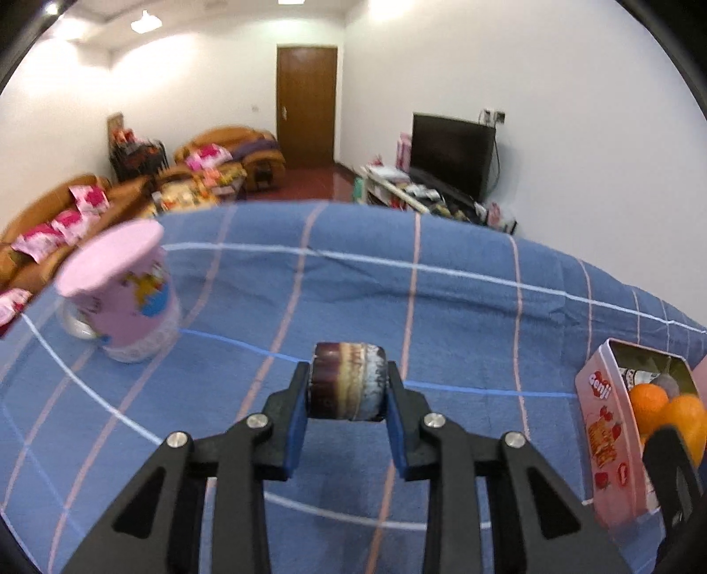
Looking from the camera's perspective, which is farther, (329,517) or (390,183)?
(390,183)

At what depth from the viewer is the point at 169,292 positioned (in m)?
0.183

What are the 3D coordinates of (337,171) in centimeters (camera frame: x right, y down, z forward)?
(-11.5, -203.7, 387.0)

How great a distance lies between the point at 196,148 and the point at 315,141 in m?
1.816

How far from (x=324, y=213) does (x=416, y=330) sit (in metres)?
0.130

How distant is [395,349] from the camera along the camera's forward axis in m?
0.189

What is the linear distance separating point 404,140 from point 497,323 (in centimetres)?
213.4

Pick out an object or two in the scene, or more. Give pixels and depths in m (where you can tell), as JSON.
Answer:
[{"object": "pink cup", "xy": [126, 293], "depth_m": 0.145}, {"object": "box", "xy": [608, 436]}]

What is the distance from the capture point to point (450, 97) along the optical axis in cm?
136.6

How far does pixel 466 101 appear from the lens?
1250 millimetres

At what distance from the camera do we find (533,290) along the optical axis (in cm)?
19.3

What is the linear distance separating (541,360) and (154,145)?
171.50 inches

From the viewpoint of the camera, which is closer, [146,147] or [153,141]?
[146,147]

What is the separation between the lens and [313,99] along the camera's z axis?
3.205 m

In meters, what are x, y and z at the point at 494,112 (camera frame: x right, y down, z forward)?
(0.843, -1.068, 1.073)

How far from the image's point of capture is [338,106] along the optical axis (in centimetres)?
338.0

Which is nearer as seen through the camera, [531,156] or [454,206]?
[531,156]

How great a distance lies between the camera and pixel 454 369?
17.6 cm
